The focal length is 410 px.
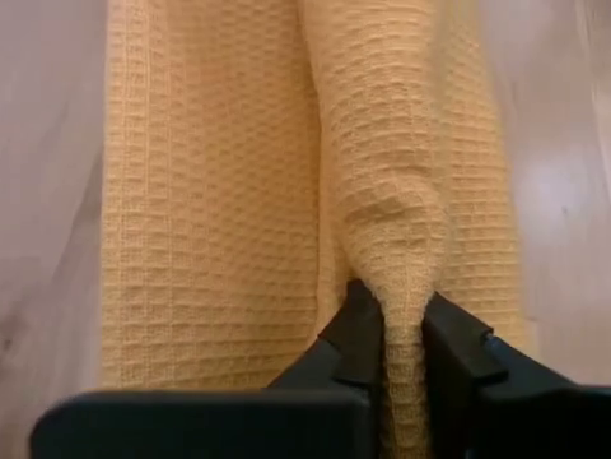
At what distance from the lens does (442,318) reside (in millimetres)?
79

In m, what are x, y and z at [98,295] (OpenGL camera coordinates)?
(-0.048, -0.015, -0.100)

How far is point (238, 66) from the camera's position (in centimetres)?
12.2

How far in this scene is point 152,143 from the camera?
0.351ft

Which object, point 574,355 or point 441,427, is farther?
point 574,355

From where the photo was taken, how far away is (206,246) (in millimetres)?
105

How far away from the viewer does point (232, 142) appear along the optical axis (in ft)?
0.378

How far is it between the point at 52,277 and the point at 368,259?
2.91 inches

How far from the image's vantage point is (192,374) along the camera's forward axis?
0.317 ft

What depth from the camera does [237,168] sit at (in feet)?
0.374

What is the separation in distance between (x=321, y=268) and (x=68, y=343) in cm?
6.2

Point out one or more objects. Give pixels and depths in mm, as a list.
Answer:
- cloth (259, 191): 115 mm

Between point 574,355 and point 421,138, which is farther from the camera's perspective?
point 574,355

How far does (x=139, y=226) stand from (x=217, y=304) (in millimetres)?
26

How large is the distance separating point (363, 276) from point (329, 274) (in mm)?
18

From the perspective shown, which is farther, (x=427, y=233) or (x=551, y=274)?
(x=551, y=274)

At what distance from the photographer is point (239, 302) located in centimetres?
10.5

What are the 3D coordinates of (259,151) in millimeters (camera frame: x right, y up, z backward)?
(-13, 22, -118)
